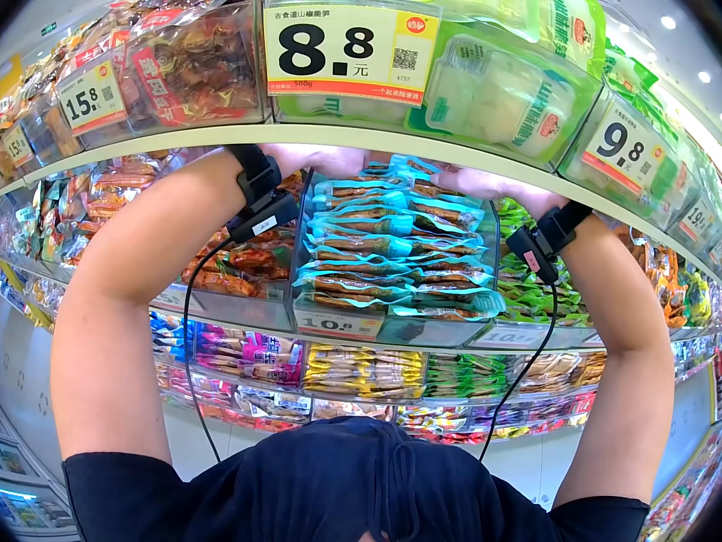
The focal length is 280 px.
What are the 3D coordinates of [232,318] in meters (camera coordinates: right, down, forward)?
(-0.161, 0.059, 0.318)

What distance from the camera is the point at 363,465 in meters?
0.208

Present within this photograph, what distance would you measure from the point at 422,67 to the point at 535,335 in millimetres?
318

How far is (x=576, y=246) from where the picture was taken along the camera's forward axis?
0.194m

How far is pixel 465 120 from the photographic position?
0.147m

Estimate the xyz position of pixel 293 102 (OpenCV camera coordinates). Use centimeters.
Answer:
(-4.1, -10.6, 14.8)

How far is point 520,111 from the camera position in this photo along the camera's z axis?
5.11 inches

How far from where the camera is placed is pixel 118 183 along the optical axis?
0.946 feet

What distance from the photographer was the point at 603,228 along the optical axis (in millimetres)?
172

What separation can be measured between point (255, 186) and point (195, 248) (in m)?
0.068

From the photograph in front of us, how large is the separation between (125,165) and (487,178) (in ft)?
1.777

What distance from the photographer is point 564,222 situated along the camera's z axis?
19.6 cm

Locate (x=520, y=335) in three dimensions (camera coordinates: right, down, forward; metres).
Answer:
(0.197, 0.078, 0.296)

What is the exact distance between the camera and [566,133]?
13.4 cm

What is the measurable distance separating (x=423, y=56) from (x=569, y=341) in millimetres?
419

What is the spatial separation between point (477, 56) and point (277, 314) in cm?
31.4

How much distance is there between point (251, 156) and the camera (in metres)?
0.189
